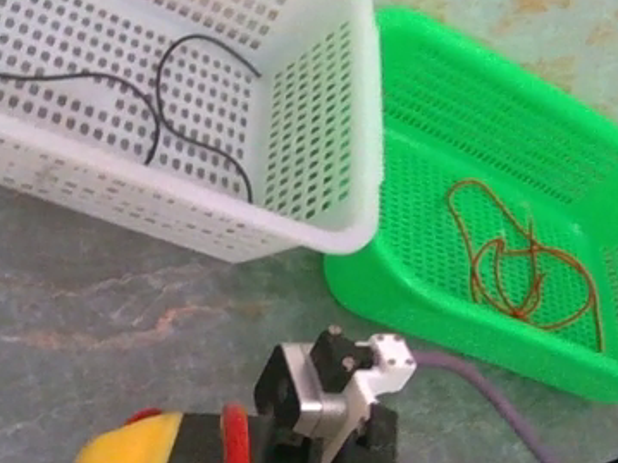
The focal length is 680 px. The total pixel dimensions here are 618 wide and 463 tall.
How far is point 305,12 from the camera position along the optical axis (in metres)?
0.532

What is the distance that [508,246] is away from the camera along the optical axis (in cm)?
63.4

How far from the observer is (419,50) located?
56.7cm

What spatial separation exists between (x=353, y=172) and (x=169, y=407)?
18.0cm

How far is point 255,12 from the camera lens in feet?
1.761

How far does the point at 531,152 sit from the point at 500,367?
214 millimetres

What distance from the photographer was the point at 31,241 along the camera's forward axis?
0.390 metres

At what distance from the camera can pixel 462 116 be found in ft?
2.040

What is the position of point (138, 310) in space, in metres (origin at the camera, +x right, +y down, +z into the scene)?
(-0.105, 0.049, 0.407)

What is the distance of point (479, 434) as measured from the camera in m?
0.513

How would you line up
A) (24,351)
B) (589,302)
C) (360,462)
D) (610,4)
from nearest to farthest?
(360,462), (24,351), (610,4), (589,302)

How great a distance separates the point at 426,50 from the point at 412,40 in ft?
0.057

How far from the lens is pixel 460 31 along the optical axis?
1.909 feet

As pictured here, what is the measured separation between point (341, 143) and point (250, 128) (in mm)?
106

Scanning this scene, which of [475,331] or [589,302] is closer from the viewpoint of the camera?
[475,331]

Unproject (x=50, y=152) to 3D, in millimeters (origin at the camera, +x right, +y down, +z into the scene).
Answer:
(-120, -37, 307)

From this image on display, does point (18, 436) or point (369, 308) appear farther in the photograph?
point (369, 308)
